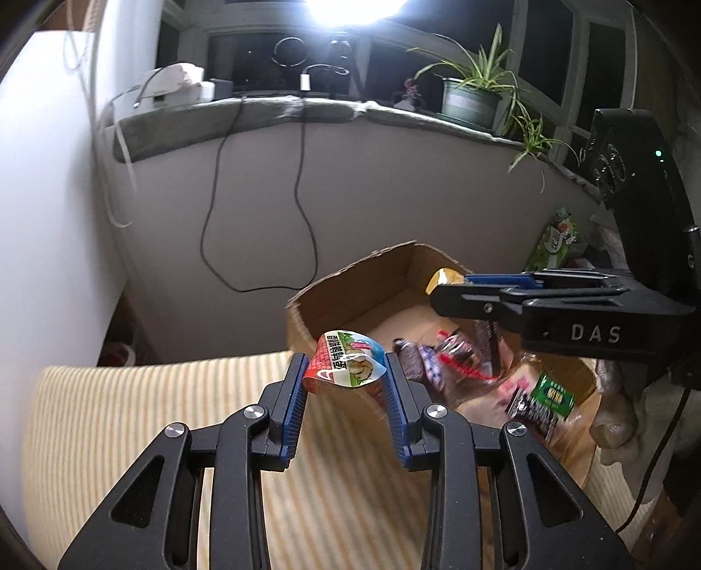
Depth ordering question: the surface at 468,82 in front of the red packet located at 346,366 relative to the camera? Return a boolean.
false
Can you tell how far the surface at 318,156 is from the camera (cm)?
about 40.8 cm
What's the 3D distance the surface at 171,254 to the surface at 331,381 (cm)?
about 47.2 cm
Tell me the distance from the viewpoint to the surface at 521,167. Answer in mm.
about 524 mm
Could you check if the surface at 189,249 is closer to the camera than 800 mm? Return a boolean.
true
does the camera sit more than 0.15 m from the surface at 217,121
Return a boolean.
true
